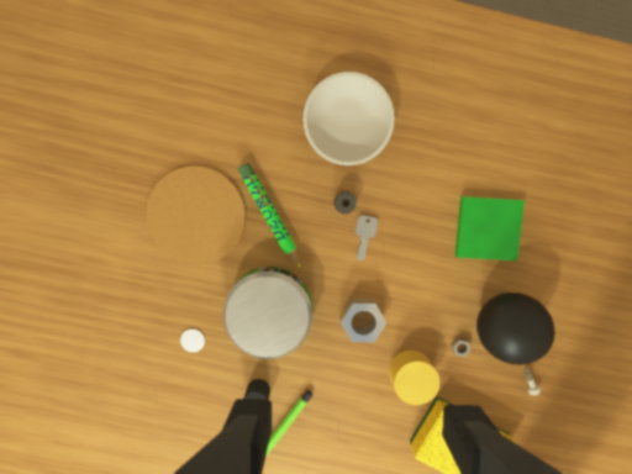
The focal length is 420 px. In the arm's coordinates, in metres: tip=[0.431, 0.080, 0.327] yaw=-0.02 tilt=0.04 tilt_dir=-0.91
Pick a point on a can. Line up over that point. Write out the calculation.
Can: pixel (268, 312)
Going straight down, the gripper lands at: (324, 247)
Error right in the image ≈ -0.053 m
Error up in the image ≈ -0.057 m
Image right, in the arm's axes = (cos(yaw), sin(yaw)) = (cos(-0.02), sin(-0.02)) = (1.000, -0.020)
Image up, in the arm's axes = (-sin(yaw), cos(yaw)) = (0.020, 1.000)
Move = error right × image right + error up × image up = -0.053 × (1.000, -0.020) + (-0.057) × (0.020, 1.000) = (-0.054, -0.056) m
Goal = tip + move = (0.431, 0.080) + (-0.054, -0.056) = (0.377, 0.024) m
Length of the move = √((-0.054)² + (-0.056)²) = 0.078 m
Lined up before moving (within 0.02 m)? 0.078 ≥ 0.02, so no
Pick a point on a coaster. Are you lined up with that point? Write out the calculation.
Coaster: pixel (195, 215)
Going straight down, the gripper lands at: (324, 247)
Error right in the image ≈ -0.128 m
Error up in the image ≈ 0.029 m
Image right, in the arm's axes = (cos(yaw), sin(yaw)) = (cos(-0.02), sin(-0.02)) = (1.000, -0.020)
Image up, in the arm's axes = (-sin(yaw), cos(yaw)) = (0.020, 1.000)
Move = error right × image right + error up × image up = -0.128 × (1.000, -0.020) + 0.029 × (0.020, 1.000) = (-0.127, 0.032) m
Goal = tip + move = (0.431, 0.080) + (-0.127, 0.032) = (0.304, 0.112) m
Length of the move = √((-0.127)² + 0.032²) = 0.131 m
Lined up (within 0.02 m)? 0.131 ≥ 0.02, so no
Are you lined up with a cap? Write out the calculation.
Cap: pixel (414, 378)
Going straight down, the gripper lands at: (324, 247)
Error right in the image ≈ 0.087 m
Error up in the image ≈ -0.121 m
Image right, in the arm's axes = (cos(yaw), sin(yaw)) = (cos(-0.02), sin(-0.02)) = (1.000, -0.020)
Image up, in the arm's axes = (-sin(yaw), cos(yaw)) = (0.020, 1.000)
Move = error right × image right + error up × image up = 0.087 × (1.000, -0.020) + (-0.121) × (0.020, 1.000) = (0.085, -0.123) m
Goal = tip + move = (0.431, 0.080) + (0.085, -0.123) = (0.516, -0.043) m
Length of the move = √(0.085² + (-0.123)²) = 0.150 m
Lined up (within 0.02 m)? 0.150 ≥ 0.02, so no
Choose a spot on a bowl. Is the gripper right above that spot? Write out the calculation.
Bowl: pixel (348, 119)
Going straight down, the gripper lands at: (324, 247)
Error right in the image ≈ 0.019 m
Error up in the image ≈ 0.124 m
Image right, in the arm's axes = (cos(yaw), sin(yaw)) = (cos(-0.02), sin(-0.02)) = (1.000, -0.020)
Image up, in the arm's axes = (-sin(yaw), cos(yaw)) = (0.020, 1.000)
Move = error right × image right + error up × image up = 0.019 × (1.000, -0.020) + 0.124 × (0.020, 1.000) = (0.021, 0.124) m
Goal = tip + move = (0.431, 0.080) + (0.021, 0.124) = (0.452, 0.204) m
Length of the move = √(0.021² + 0.124²) = 0.126 m
Lined up (within 0.02 m)? 0.126 ≥ 0.02, so no
